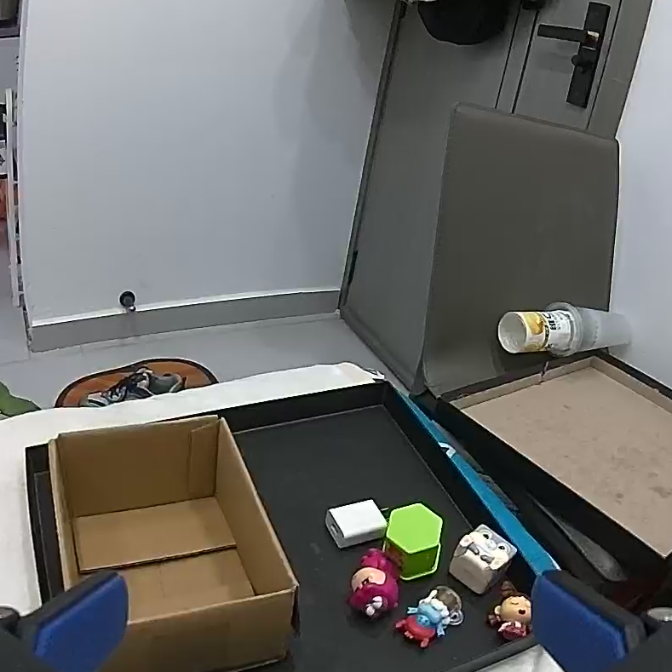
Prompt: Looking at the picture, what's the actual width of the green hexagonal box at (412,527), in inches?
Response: I'd put it at 1.9 inches.

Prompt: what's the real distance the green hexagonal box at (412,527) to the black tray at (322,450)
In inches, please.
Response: Best guess: 6.8 inches.

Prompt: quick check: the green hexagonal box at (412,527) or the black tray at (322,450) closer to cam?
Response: The green hexagonal box, I think.

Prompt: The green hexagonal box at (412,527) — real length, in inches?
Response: Around 2.7 inches, longest side.

